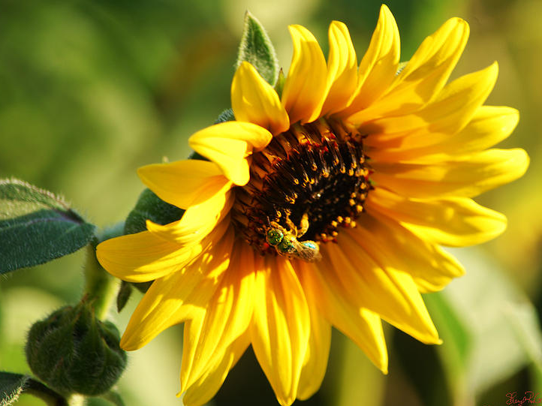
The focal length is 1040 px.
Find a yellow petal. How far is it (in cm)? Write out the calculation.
Position in the image: (453, 175)
Edge pixels: (372, 181), (527, 166)
Apparent size = √((527 - 372)² + (181 - 166)²) = 156 px
Physical size ≈ 2.9 cm
Depth = focal length · physical size / apparent size = 1040 · 2.9 / 156 = 19.3 cm
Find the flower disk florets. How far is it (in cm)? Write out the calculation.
Position in the image: (304, 184)
Edge pixels: (239, 230), (361, 142)
Apparent size = √((361 - 239)² + (230 - 142)²) = 150 px
Physical size ≈ 2.9 cm
Depth = focal length · physical size / apparent size = 1040 · 2.9 / 150 = 20.1 cm
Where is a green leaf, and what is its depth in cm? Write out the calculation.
Position in the image: (257, 49)
Edge pixels: (245, 11), (272, 85)
Apparent size = √((272 - 245)² + (85 - 11)²) = 79 px
Physical size ≈ 1.4 cm
Depth = focal length · physical size / apparent size = 1040 · 1.4 / 79 = 18.4 cm
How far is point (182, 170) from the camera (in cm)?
16.9
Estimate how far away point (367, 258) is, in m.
0.204
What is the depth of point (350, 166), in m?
0.204
